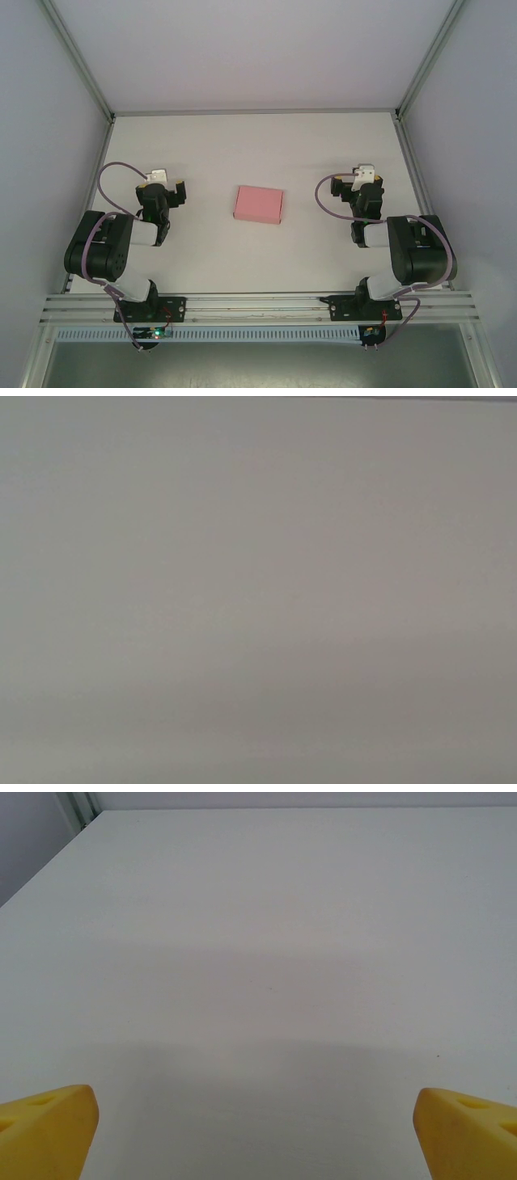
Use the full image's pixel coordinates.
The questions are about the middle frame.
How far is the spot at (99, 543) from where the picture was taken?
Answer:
About 306 millimeters.
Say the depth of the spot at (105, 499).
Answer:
About 334 millimeters.
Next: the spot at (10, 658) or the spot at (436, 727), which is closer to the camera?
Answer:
The spot at (436, 727).
